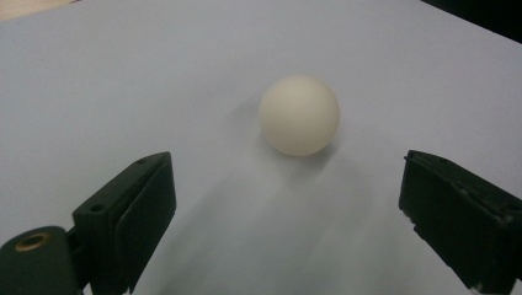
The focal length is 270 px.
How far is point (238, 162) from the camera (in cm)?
13.7
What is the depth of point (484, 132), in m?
0.172
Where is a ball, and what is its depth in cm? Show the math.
Pixel: (298, 113)
Opposite edges: (299, 75), (299, 156)
Span in pixels = 156 - 75 = 81 px
True span ≈ 3.8 cm
Distance from the camera = focal length · true span / span in pixels = 270 · 3.8 / 81 = 12.7 cm
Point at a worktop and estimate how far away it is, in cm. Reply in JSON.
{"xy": [124, 92], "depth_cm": 15.5}
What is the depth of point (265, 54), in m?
0.192
